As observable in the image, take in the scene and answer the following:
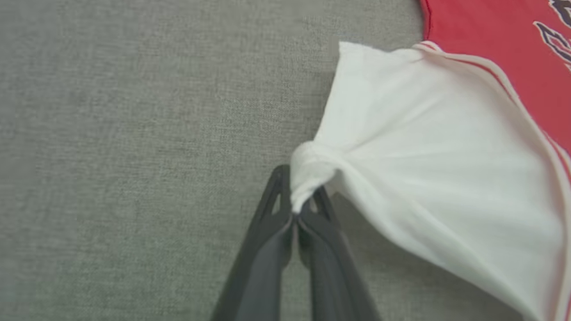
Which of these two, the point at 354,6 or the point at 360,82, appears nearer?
the point at 360,82

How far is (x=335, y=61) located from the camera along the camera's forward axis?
0.578 ft

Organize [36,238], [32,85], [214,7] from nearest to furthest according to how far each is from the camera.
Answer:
[36,238] → [32,85] → [214,7]

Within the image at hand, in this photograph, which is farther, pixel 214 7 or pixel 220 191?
pixel 214 7

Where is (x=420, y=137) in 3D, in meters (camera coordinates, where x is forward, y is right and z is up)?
(0.138, 0.060, 0.010)

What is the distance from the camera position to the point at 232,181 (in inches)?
5.49

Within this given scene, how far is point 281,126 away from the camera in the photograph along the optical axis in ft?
0.505

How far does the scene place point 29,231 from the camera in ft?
0.396

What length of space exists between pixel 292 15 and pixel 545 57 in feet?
0.558

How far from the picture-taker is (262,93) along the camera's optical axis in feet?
0.528

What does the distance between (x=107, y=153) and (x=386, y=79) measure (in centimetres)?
13.6

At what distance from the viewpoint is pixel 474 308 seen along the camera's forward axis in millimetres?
133

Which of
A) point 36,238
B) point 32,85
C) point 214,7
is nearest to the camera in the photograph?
point 36,238

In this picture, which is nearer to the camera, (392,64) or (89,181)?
(89,181)

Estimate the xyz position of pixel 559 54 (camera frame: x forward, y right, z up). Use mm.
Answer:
(205, 187, 72)

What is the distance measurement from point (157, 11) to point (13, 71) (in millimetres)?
81

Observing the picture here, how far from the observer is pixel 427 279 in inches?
5.29

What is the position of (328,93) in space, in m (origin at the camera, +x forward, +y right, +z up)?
(0.165, 0.023, 0.036)

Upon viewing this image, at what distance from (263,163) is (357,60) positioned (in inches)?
2.80

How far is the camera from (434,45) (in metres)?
0.181

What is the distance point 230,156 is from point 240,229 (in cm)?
3.4

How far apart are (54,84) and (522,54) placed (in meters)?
0.275

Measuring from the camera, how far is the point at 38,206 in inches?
4.91
